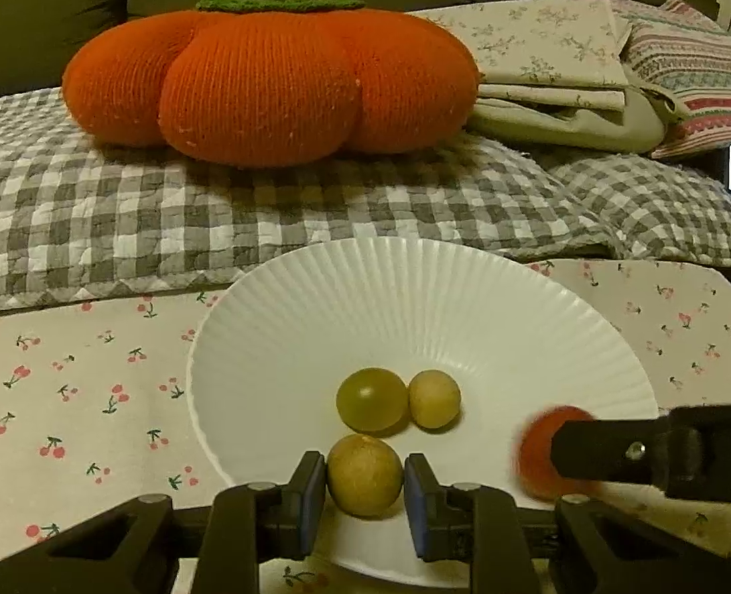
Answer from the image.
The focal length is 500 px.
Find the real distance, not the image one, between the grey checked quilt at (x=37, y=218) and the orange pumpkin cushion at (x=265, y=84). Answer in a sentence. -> Taking depth into account, the grey checked quilt at (x=37, y=218) and the orange pumpkin cushion at (x=265, y=84) are 172mm apart.
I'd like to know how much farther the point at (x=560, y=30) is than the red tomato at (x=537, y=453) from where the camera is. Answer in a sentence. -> Depth-wise, the point at (x=560, y=30) exceeds the red tomato at (x=537, y=453) by 369mm.
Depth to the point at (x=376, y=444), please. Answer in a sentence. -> From the lens, the point at (x=376, y=444) is about 153mm away.
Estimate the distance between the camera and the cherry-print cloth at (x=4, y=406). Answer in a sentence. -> The photo places the cherry-print cloth at (x=4, y=406) at a depth of 209mm.
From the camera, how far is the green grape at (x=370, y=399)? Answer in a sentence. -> Measured from the camera, the green grape at (x=370, y=399) is 212mm away.
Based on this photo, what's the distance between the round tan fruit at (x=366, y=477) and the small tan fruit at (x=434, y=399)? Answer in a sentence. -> distance from the round tan fruit at (x=366, y=477) to the small tan fruit at (x=434, y=399) is roughly 81mm
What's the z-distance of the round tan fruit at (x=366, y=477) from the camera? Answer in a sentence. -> The range from the camera to the round tan fruit at (x=366, y=477) is 144mm.
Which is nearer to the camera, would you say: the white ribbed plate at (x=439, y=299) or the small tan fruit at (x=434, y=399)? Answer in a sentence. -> Of the white ribbed plate at (x=439, y=299) and the small tan fruit at (x=434, y=399), the one in front from the camera's view is the small tan fruit.
